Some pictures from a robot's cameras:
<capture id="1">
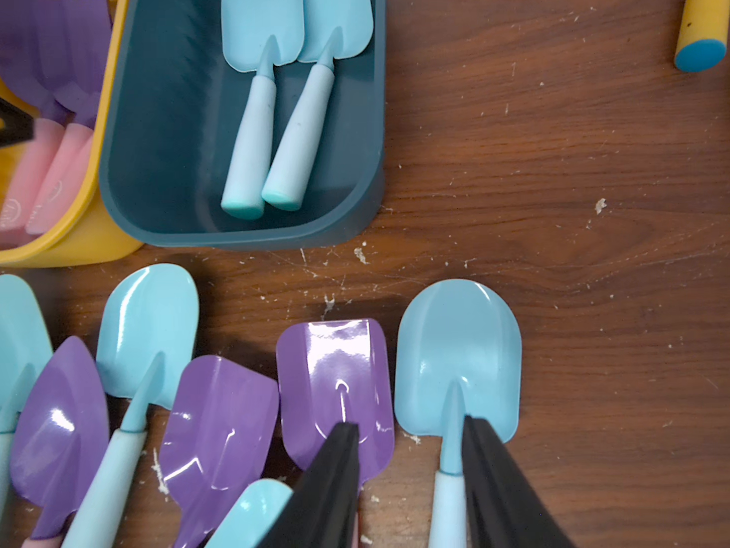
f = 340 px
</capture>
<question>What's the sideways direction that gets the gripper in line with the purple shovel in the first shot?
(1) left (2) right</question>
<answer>(1)</answer>
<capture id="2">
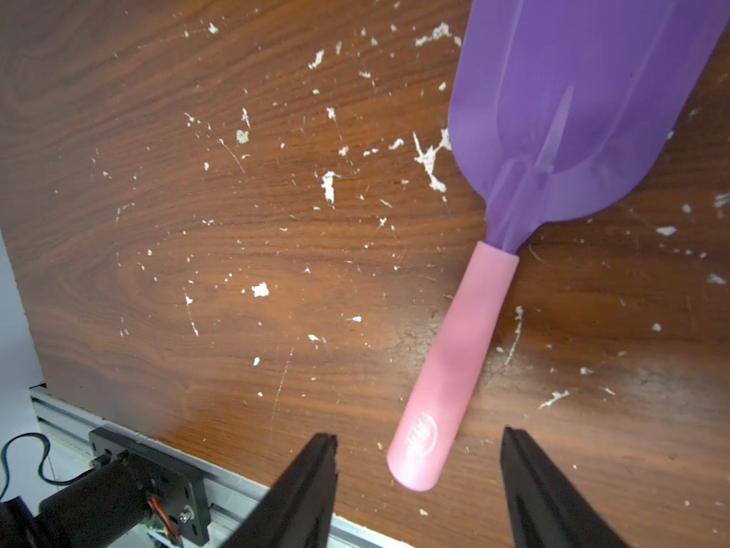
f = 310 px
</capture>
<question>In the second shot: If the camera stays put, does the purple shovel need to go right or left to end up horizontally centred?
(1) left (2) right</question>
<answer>(1)</answer>
